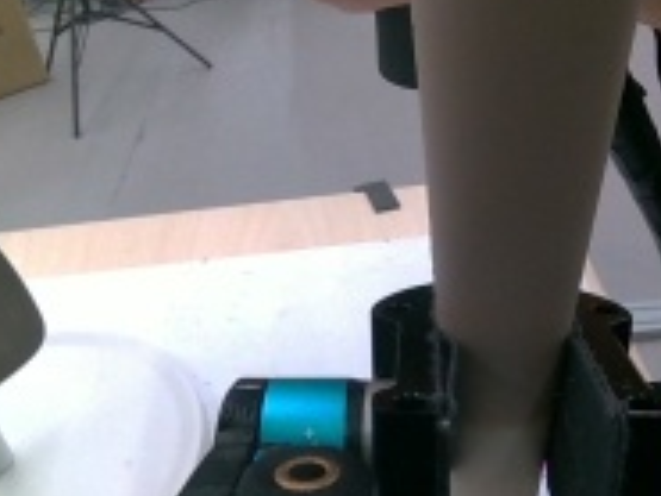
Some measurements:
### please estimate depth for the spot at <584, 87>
Approximately 6.5 cm.

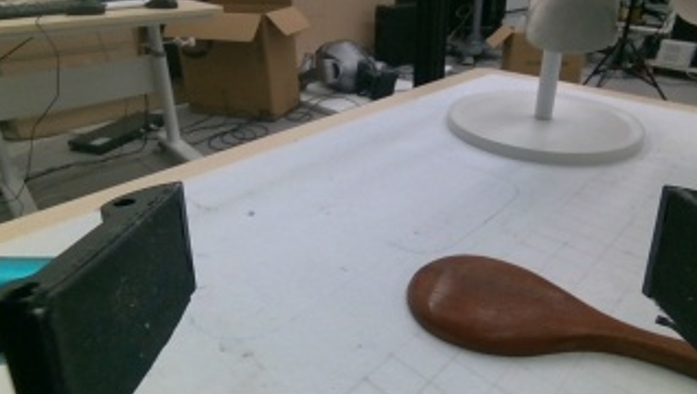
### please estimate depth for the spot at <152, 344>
Approximately 8.2 cm.

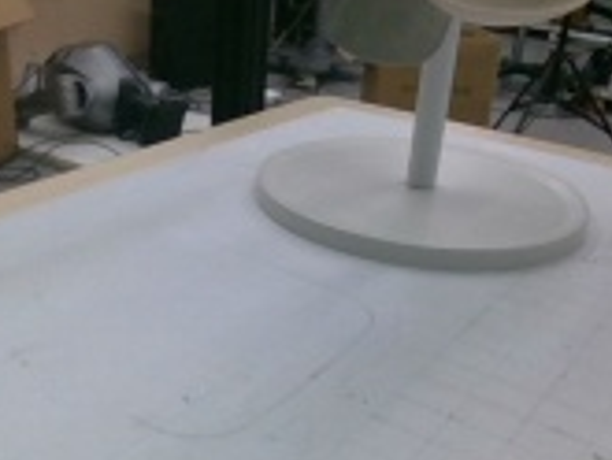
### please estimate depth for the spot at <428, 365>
Approximately 35.0 cm.

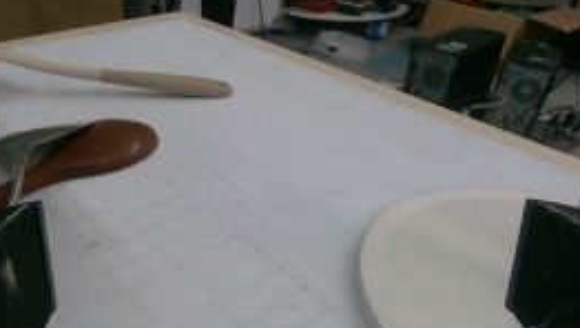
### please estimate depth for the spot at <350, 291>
Approximately 27.1 cm.

